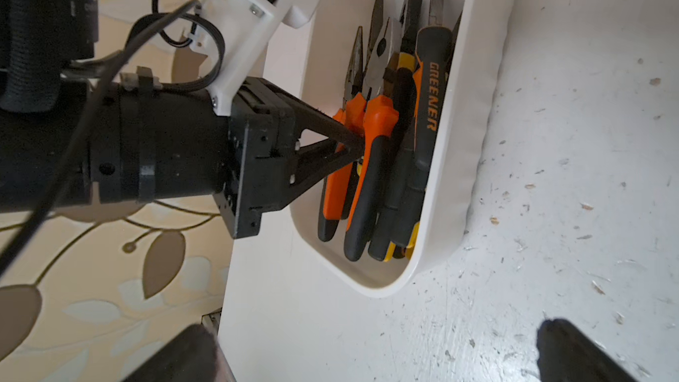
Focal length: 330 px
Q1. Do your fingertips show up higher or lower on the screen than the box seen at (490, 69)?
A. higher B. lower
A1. B

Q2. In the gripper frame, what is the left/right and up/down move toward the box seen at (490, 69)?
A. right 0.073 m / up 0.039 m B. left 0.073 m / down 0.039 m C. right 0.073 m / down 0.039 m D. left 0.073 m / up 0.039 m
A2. A

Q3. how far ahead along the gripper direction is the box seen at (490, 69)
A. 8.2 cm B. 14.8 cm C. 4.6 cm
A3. B

